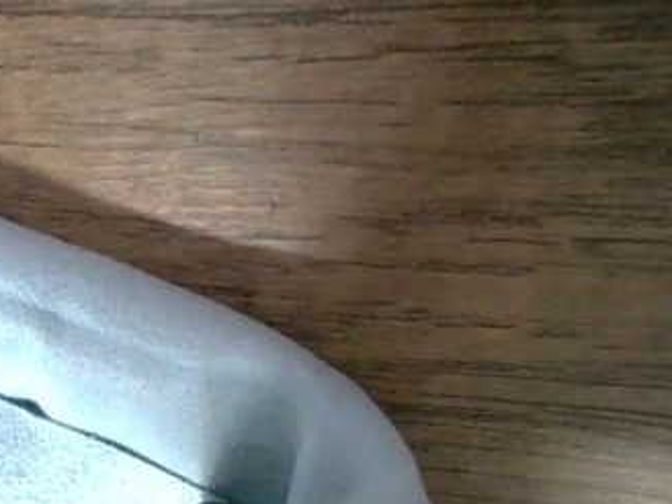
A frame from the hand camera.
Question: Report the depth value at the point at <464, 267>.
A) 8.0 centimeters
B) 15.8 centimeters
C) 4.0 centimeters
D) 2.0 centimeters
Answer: A) 8.0 centimeters

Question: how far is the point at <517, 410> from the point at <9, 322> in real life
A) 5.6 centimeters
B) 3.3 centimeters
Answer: A) 5.6 centimeters

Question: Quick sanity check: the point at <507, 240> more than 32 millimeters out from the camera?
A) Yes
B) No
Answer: A) Yes

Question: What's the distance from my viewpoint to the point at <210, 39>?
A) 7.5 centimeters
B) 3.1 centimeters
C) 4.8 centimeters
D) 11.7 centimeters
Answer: A) 7.5 centimeters

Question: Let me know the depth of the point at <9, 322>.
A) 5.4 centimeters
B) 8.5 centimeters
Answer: B) 8.5 centimeters

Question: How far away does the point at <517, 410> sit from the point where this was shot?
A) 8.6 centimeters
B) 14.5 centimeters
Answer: A) 8.6 centimeters

